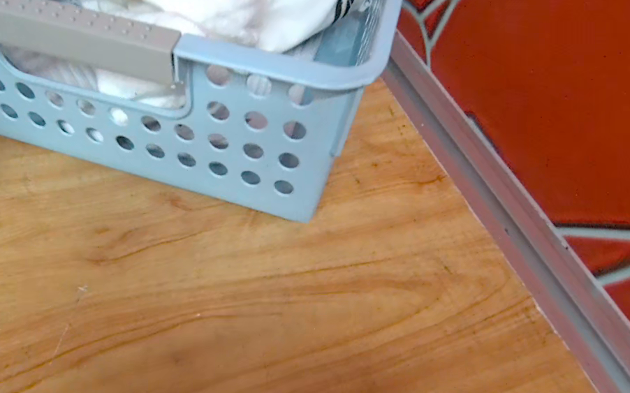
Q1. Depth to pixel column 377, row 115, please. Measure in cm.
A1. About 28.2 cm.

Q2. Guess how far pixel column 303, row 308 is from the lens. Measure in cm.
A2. About 19.8 cm.

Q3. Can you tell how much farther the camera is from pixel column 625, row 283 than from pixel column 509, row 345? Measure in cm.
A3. About 7.4 cm.

